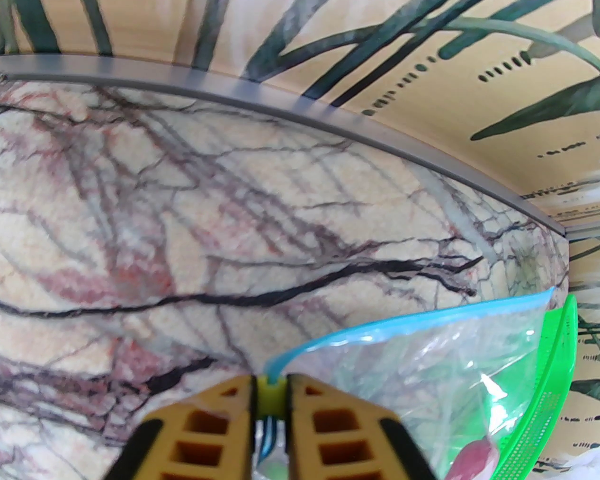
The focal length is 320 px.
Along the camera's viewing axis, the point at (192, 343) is 183 mm out.
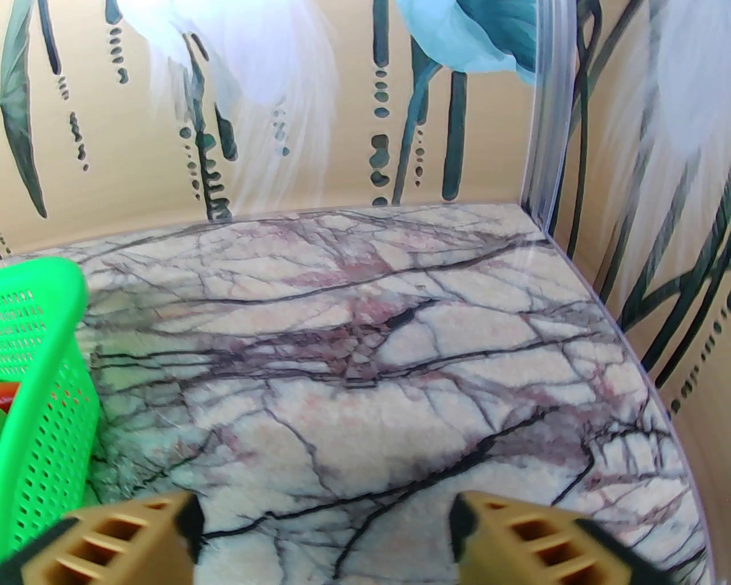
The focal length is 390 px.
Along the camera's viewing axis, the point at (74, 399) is 167 mm out.
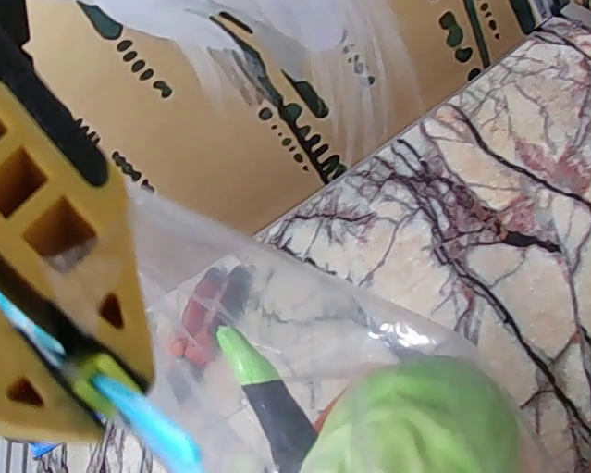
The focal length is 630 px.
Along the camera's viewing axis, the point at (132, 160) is 619 mm out.
